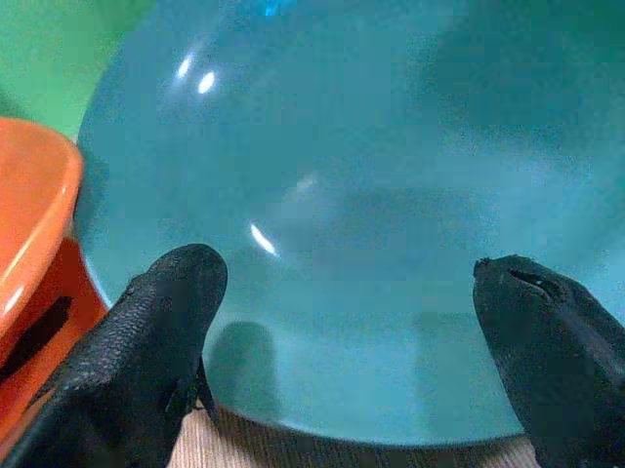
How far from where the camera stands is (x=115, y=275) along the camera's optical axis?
4.89 inches

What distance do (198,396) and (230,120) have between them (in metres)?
0.128

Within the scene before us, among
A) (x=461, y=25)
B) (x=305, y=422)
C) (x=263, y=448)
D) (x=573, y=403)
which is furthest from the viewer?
(x=461, y=25)

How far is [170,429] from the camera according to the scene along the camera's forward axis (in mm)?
71

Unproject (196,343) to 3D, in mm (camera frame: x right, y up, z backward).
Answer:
(-26, -24, -85)

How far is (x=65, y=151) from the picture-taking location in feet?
0.436

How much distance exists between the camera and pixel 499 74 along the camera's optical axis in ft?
0.483

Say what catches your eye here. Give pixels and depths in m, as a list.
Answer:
- plate [372,185]: 0.148 m

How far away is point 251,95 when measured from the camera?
0.182 metres

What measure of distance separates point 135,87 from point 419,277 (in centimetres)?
14.4

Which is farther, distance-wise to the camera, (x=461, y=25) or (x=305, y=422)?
(x=461, y=25)

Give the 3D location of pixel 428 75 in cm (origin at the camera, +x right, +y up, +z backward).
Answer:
(4.5, 6.3, -15.8)

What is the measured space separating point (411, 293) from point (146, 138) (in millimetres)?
125

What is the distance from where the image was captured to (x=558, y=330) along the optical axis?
0.072 metres

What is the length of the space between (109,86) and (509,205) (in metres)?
0.166

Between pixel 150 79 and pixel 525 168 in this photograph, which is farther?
pixel 150 79

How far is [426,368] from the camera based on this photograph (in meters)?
0.102

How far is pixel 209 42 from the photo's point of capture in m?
0.183
